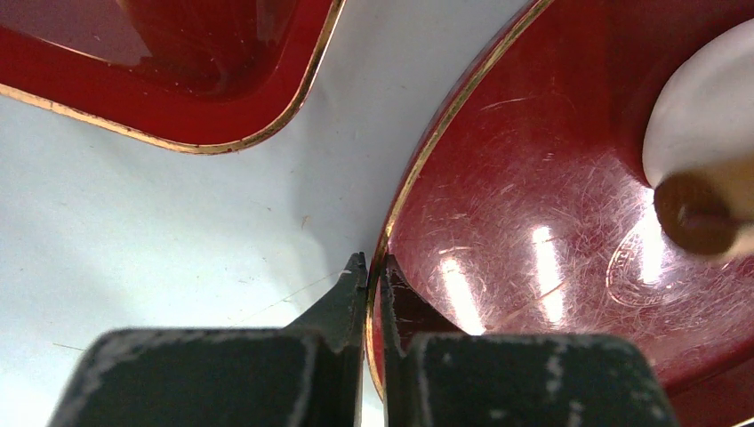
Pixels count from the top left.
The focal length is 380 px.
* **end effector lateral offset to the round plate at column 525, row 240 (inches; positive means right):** 2.5
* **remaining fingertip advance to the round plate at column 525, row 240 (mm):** 13
